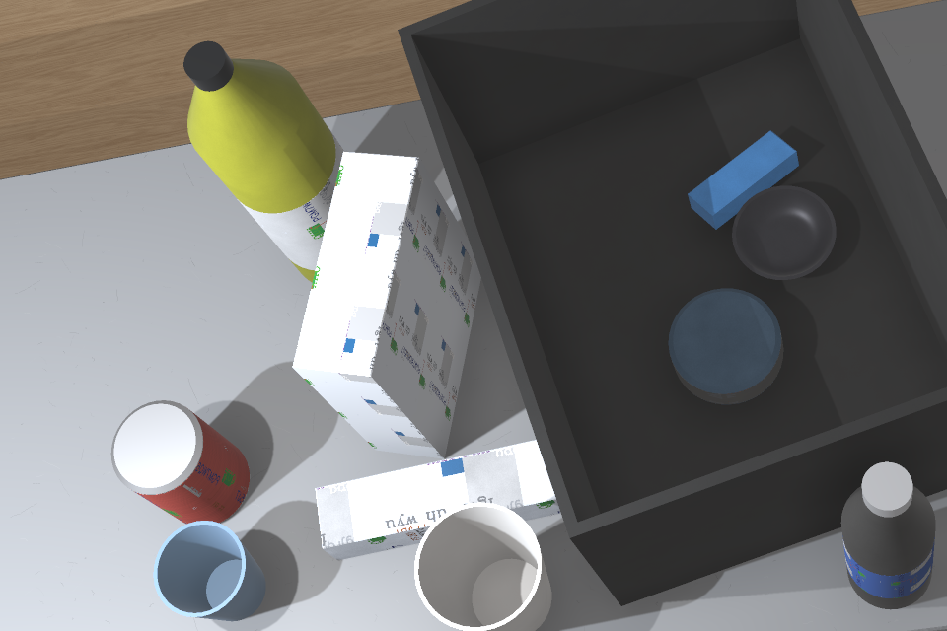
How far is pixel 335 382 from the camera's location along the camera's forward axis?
118.8 centimetres

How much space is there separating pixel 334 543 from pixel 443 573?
0.100 m

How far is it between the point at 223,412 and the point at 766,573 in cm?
46.0

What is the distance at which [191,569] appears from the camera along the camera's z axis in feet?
4.354

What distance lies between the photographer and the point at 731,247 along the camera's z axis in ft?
4.425

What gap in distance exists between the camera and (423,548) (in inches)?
47.56

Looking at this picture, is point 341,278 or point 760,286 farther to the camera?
point 760,286

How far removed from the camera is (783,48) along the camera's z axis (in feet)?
4.592

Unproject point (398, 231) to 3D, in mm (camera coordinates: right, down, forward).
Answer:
(-53, -59, 1191)

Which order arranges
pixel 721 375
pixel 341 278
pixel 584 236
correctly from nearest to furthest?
pixel 341 278 → pixel 721 375 → pixel 584 236

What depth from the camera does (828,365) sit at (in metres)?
1.297

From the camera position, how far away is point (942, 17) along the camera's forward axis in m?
1.380

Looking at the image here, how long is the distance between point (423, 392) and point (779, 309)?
286mm

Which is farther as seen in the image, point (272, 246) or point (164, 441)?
point (272, 246)

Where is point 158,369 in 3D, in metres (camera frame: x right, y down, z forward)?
(-0.264, 0.045, 1.431)

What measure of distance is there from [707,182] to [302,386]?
367mm

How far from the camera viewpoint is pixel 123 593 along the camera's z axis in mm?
1367
